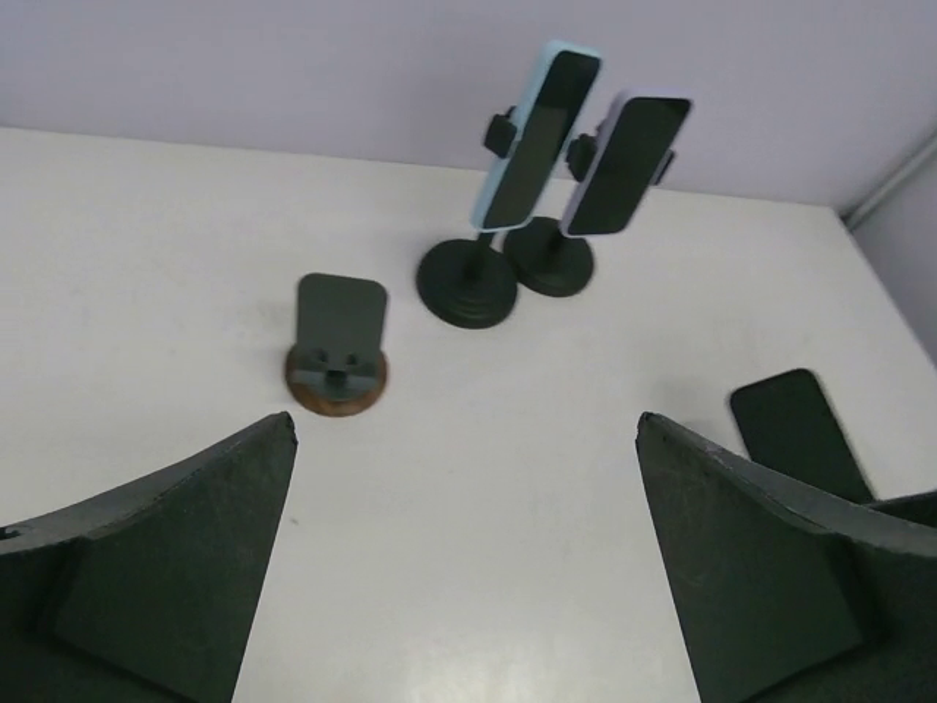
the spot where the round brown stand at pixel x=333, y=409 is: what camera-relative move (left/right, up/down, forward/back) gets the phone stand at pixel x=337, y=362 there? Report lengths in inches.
left 0.5 inches / down 1.6 inches / forward 1.4 inches
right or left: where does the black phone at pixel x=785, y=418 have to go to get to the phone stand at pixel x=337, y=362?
left
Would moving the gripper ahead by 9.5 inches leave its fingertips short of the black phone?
no
